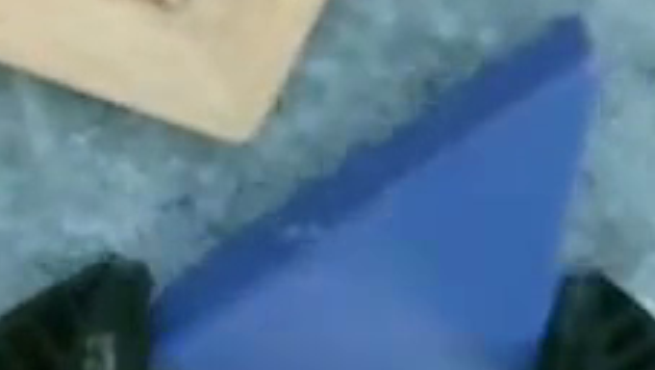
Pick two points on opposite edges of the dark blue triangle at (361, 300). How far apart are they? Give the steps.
True size: about 3.0 cm
Edge pixels: (199, 263), (542, 343)
Apparent size = sqrt((542 - 199)^2 + (343 - 263)^2) = 352 px
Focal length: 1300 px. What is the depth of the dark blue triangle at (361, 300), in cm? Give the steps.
Depth = focal length * true size / apparent size = 1300 * 3.0 / 352 = 11.1 cm
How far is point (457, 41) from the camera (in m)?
0.107
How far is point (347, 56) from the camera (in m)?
0.108
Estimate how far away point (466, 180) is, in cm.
9.9
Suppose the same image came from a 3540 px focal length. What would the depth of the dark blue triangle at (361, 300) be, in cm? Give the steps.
Depth = focal length * true size / apparent size = 3540 * 3.0 / 352 = 30.2 cm
